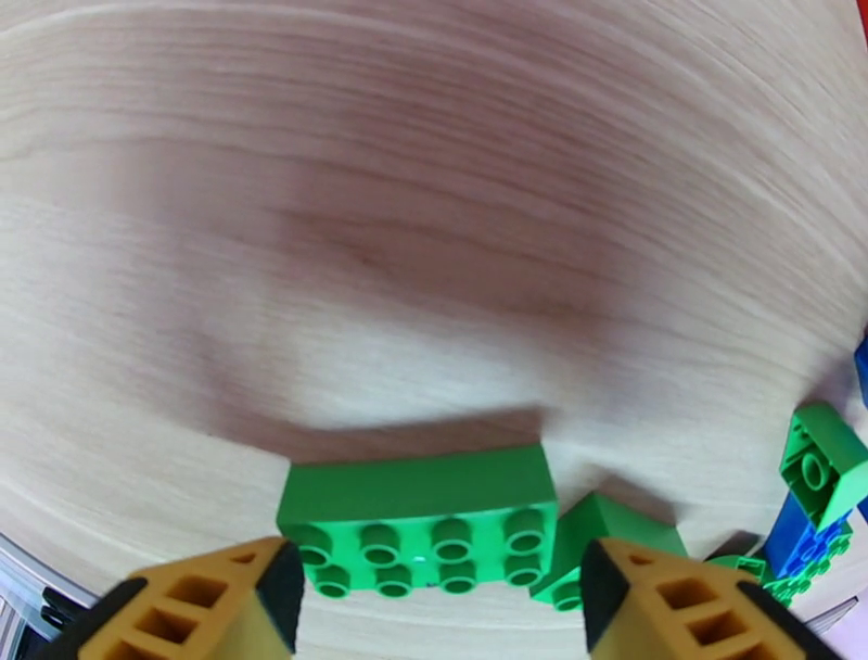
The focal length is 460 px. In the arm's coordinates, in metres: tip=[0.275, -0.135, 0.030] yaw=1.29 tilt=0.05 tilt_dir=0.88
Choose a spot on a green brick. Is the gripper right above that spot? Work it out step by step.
Green brick: at (459, 521)
Going straight down, the gripper lands at: (448, 556)
Error right in the image ≈ 0.002 m
Error up in the image ≈ 0.007 m
Image right, in the arm's axes = (cos(yaw), sin(yaw)) = (cos(1.29), sin(1.29)) = (0.277, 0.961)
Image up, in the arm's axes = (-sin(yaw), cos(yaw)) = (-0.961, 0.277)
Move = error right × image right + error up × image up = 0.002 × (0.277, 0.961) + 0.007 × (-0.961, 0.277) = (-0.006, 0.004) m
New position = tip + move = (0.275, -0.135) + (-0.006, 0.004) = (0.269, -0.131) m
Length of the move = √((-0.006)² + 0.004²) = 0.007 m
Lined up (within 0.02 m)? 0.007 < 0.02, so yes
